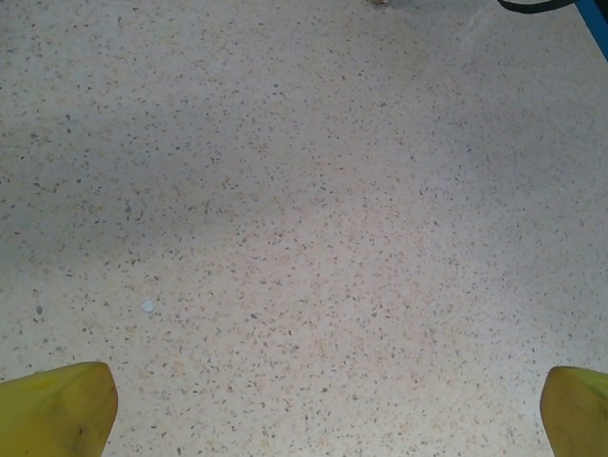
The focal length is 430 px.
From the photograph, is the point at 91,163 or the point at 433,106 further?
the point at 433,106

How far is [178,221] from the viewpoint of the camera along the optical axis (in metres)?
0.320

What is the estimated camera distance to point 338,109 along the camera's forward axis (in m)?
0.402

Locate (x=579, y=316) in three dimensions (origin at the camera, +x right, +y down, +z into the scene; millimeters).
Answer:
(271, 86, 406)

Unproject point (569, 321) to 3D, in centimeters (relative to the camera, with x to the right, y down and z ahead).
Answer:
(25.7, 9.0, 40.0)

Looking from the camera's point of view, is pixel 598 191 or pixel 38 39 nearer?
pixel 38 39

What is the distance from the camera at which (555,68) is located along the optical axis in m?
0.534

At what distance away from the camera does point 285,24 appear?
417 millimetres

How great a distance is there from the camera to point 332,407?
307mm

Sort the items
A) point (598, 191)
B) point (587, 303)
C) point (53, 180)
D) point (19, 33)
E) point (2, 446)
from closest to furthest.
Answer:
point (2, 446), point (53, 180), point (19, 33), point (587, 303), point (598, 191)

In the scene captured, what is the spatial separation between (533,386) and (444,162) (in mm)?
220

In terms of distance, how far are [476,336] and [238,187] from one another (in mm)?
237

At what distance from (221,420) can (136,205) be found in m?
0.160

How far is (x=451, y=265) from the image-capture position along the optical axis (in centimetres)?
38.1

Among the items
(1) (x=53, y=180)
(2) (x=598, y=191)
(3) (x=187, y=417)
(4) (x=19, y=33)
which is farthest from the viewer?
(2) (x=598, y=191)

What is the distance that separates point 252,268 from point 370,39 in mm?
281

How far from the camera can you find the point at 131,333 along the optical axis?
285 mm

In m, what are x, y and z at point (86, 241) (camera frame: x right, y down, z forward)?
(-0.147, 0.009, 0.296)

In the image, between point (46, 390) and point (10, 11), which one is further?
point (10, 11)

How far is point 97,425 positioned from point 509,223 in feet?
1.364

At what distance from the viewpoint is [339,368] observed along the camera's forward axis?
1.044 feet

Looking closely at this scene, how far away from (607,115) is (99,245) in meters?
0.604

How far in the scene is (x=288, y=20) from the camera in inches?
16.56
